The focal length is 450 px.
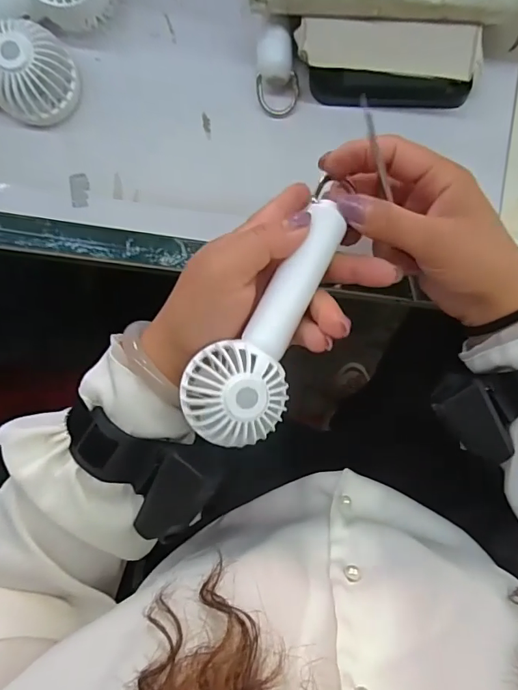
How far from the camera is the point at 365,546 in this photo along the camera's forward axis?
10.11 inches

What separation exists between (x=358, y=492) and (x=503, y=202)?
9.79 inches

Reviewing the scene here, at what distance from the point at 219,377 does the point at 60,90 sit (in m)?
0.247

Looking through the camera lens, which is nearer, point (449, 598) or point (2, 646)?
point (449, 598)

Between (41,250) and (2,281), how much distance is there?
1.387 ft

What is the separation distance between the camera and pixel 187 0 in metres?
0.378

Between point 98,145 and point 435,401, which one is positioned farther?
point 98,145

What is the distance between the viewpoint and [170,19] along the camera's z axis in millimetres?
382

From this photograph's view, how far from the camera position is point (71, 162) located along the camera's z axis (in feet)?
1.236

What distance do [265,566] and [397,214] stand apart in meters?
0.208

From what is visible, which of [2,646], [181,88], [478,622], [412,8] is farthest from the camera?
[181,88]

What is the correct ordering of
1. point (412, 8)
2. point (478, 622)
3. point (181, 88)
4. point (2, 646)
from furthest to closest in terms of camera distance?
point (181, 88)
point (412, 8)
point (2, 646)
point (478, 622)

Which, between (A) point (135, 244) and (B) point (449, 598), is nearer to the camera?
(B) point (449, 598)

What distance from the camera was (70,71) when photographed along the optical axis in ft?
1.201

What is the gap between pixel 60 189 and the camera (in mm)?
375

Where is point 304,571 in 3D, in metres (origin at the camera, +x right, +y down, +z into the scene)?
(0.028, 0.131, 0.232)

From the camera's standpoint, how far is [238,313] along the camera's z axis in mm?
256

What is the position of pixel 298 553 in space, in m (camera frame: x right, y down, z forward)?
(0.026, 0.128, 0.249)

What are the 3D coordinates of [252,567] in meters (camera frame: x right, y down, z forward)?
(-0.001, 0.122, 0.226)

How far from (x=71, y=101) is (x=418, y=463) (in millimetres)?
368

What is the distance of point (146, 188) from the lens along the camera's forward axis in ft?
1.200

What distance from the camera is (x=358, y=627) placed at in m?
0.200

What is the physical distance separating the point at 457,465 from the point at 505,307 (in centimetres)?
14.2
